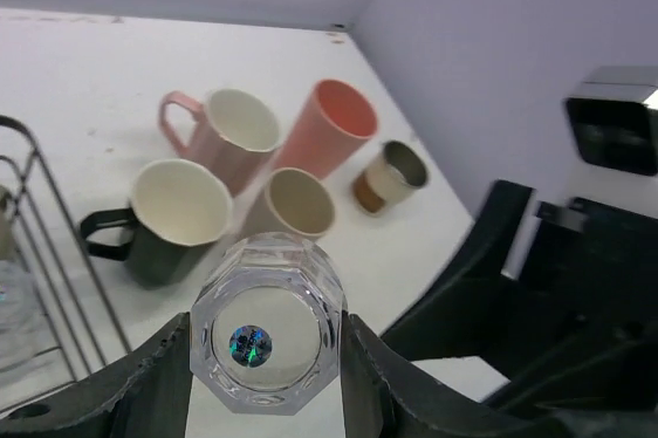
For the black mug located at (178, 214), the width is 7.2cm.
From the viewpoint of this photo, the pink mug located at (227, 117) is 46.5cm away.
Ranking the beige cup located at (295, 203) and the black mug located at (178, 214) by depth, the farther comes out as the beige cup.
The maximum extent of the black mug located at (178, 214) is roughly 10.9cm.
